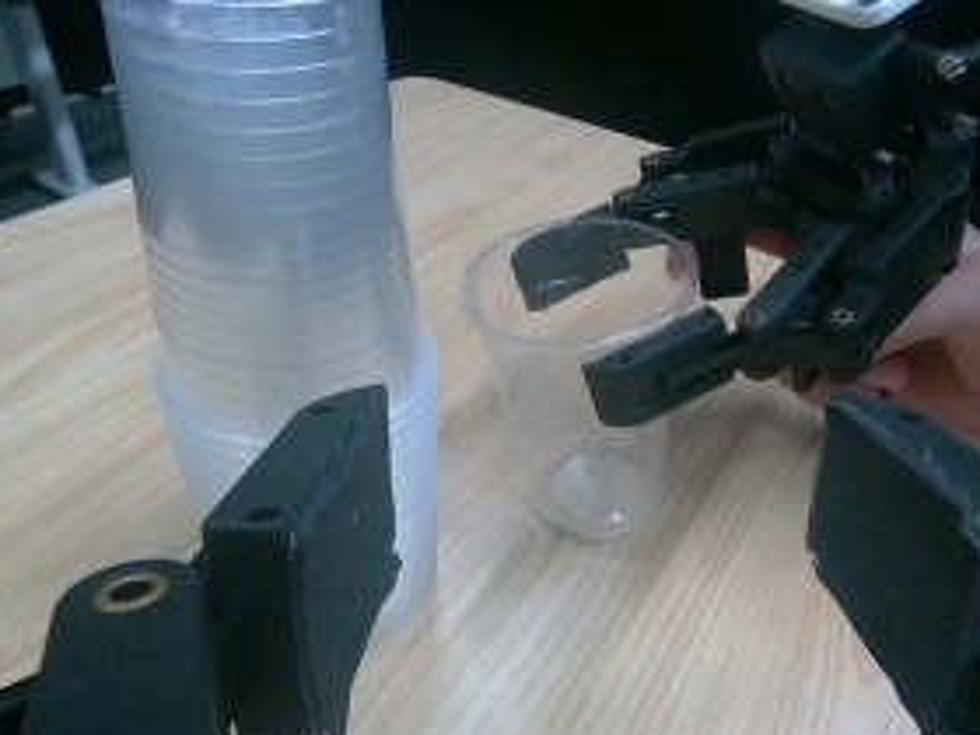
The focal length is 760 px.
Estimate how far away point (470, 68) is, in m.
1.176
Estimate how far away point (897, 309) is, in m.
0.208
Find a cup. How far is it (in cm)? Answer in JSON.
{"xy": [579, 285], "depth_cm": 25.9}
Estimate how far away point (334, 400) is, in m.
0.099
